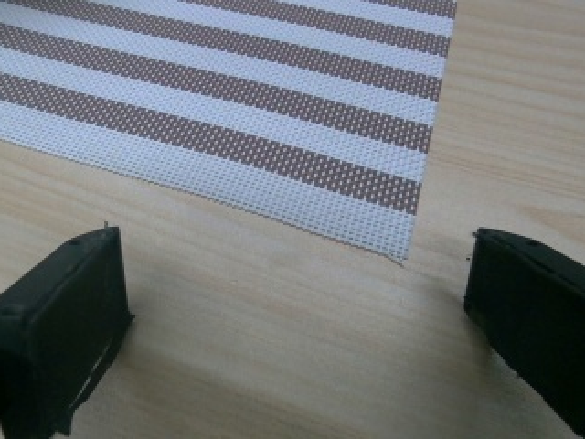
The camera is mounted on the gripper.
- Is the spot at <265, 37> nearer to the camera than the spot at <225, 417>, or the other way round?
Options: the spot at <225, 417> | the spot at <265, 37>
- the spot at <225, 417>
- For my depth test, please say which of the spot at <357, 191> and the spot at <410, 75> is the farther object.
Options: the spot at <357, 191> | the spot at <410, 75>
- the spot at <410, 75>
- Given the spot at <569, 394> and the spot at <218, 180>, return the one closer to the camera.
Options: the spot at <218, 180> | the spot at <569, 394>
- the spot at <569, 394>
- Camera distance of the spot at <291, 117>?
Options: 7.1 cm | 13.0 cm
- 13.0 cm
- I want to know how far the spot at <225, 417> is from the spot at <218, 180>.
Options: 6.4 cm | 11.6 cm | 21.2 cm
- 6.4 cm
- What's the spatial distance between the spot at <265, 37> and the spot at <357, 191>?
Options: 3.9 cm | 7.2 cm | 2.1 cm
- 7.2 cm
